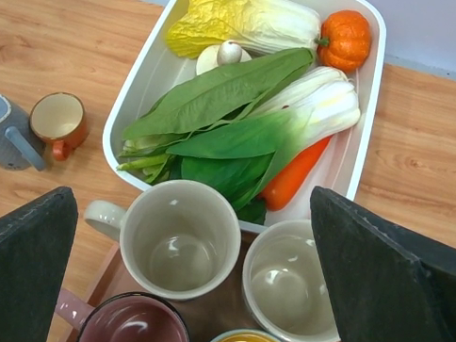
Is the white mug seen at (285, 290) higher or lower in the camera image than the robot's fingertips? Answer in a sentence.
In the camera image, the white mug seen at (285, 290) appears lower than the robot's fingertips.
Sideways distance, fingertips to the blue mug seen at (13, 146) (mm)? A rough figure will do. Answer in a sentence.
In the left-right direction, the blue mug seen at (13, 146) is displaced from the claw by 205 millimeters to the left.
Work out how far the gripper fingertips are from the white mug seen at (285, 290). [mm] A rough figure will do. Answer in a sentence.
Measured at the fingertips, my distance to the white mug seen at (285, 290) is 312 millimeters.
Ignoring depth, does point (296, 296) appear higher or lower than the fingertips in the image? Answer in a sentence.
Point (296, 296) is lower in the image.
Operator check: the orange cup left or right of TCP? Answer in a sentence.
Horizontally, the orange cup is offset from the gripper to the left.
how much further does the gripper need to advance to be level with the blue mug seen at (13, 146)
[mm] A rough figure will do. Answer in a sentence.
Along the tool axis, the blue mug seen at (13, 146) sits beyond the tool tip by 213 millimeters.
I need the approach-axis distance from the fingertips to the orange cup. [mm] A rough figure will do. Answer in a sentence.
The axial distance from the jaws to the orange cup is 251 millimeters.
